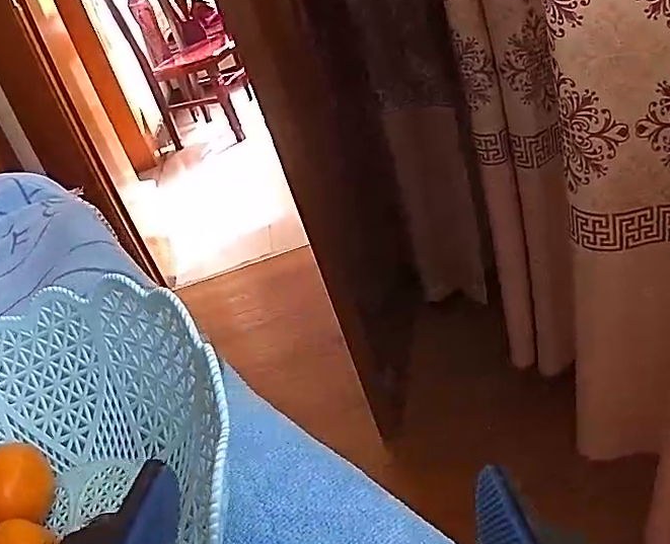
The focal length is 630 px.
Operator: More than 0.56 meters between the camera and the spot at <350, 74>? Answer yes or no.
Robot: Yes.
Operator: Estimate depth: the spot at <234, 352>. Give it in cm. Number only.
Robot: 148.6
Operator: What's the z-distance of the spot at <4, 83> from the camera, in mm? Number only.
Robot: 1307
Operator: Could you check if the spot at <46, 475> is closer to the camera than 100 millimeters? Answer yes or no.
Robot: No.
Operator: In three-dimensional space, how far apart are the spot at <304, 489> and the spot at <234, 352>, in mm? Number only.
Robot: 1300
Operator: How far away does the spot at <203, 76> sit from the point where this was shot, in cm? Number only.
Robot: 284.7
